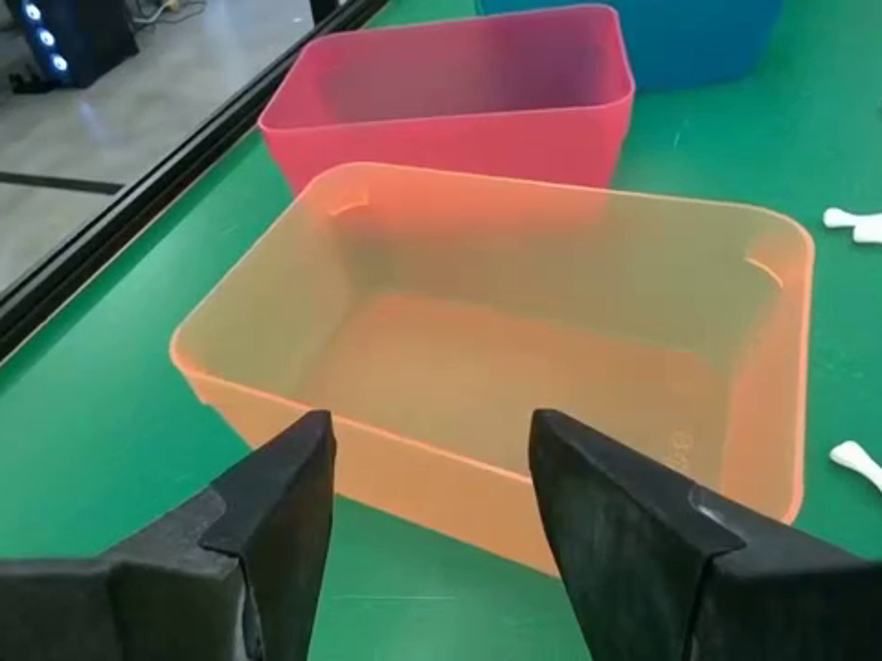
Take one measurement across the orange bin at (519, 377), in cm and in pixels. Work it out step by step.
Actual size ≈ 14.8 cm
Edge pixels: (472, 544), (514, 181)
Apparent size = √((514 - 472)² + (544 - 181)²) = 365 px
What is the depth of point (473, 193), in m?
0.263
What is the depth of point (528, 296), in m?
0.287
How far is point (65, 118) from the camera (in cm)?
249.1
